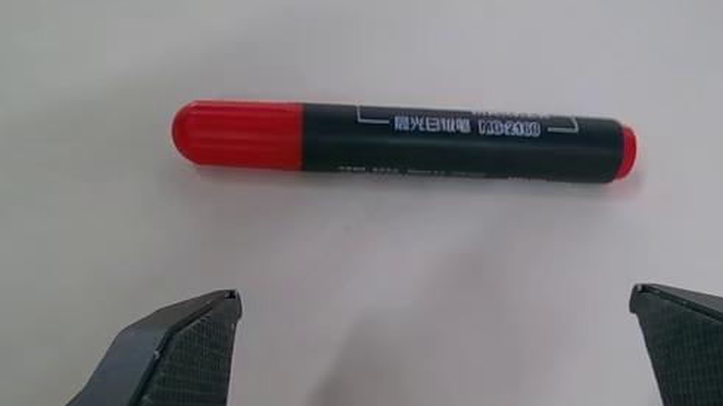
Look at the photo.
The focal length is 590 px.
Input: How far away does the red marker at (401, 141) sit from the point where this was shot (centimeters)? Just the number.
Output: 14.4
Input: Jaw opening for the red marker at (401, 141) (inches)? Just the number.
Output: 0.6
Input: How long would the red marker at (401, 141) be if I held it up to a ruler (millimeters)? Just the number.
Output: 119
